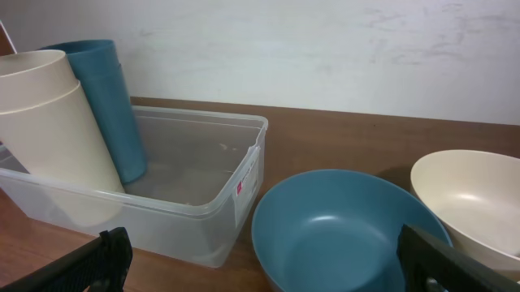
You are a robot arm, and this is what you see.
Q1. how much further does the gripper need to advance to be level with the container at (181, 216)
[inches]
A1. 4.2 inches ahead.

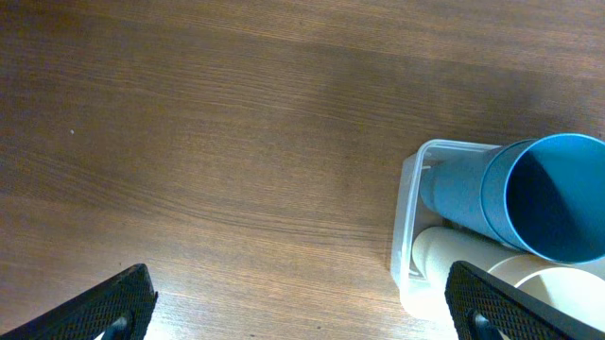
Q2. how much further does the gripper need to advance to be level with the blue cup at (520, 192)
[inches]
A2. 7.0 inches ahead.

